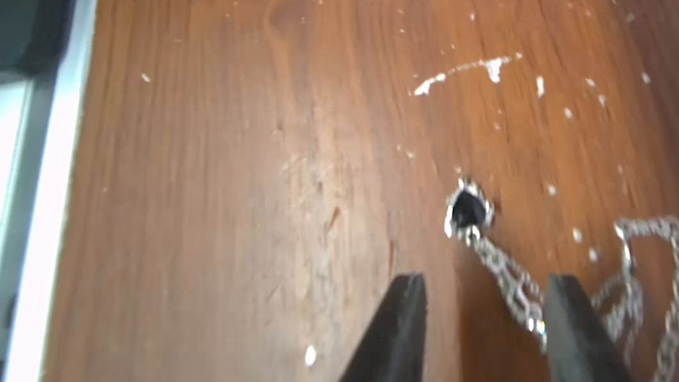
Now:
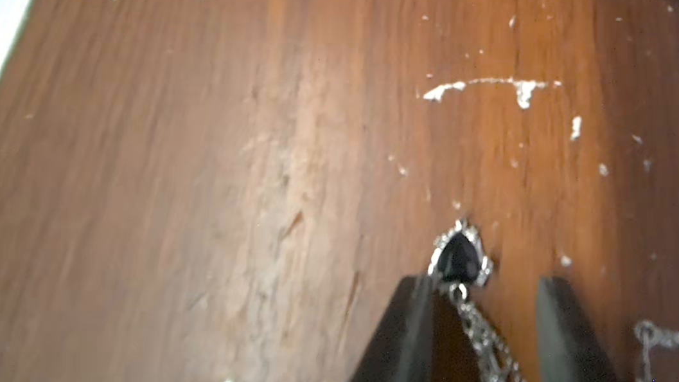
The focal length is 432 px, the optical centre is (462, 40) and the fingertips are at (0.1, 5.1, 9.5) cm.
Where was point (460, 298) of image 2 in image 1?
[475, 239]
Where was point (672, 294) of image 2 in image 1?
[639, 193]
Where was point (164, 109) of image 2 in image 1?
[210, 156]
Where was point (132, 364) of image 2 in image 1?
[233, 353]
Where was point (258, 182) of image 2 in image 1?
[299, 193]
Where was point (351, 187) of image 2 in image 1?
[372, 177]
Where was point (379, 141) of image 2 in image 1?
[387, 136]
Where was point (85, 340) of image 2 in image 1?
[192, 345]
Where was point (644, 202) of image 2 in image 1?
[605, 129]
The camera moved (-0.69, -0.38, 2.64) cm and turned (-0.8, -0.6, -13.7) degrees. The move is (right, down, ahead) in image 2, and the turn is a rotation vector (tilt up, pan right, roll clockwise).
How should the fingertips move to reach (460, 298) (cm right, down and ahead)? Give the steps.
Match in image 1: (475, 239)
Lens distortion: small
Without the rotation = (475, 239) rotated by (0.8, 0.6, 13.7) degrees = (433, 230)
Shift in y = 230 − 298 = -68 px
Pixels from centre = 230 − 40 = 190 px
Depth = (focal length × move down − pixels from centre × move ahead) / shift = (432 × (-0.38) − 190 × 2.64) / (-68) = (-164.16 − 501.6) / (-68) = -665.76 / (-68) = 9.8 cm
Right of the camera ≈ 0.0 cm
Down from the camera ≈ 5.5 cm
From the fingertips = (right, down, depth) − fingertips = (0.0, 5.5, 9.8) − (0.1, 5.1, 9.5) = (-0.1, 0.4, 0.3) cm
Between the fingers? yes
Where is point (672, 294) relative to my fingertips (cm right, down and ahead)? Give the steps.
Match in image 1: (639, 193)
Lens distortion: small
Without the rotation = (639, 193) rotated by (0.8, 0.6, 13.7) degrees = (603, 225)
Shift in x = 603 − 672 = -69 px
Pixels from centre = 603 − 462 = 141 px
Depth = (focal length × move right − pixels from centre × move ahead) / shift = (432 × (-0.69) − 141 × 2.64) / (-69) = (-298.08 − 372.24) / (-69) = -670.32 / (-69) = 9.7 cm
Right of the camera ≈ 4.7 cm
Down from the camera ≈ 5.3 cm
From the fingertips = (right, down, depth) − fingertips = (4.7, 5.3, 9.7) − (0.1, 5.1, 9.5) = (4.6, 0.2, 0.2) cm
Between the fingers? maybe
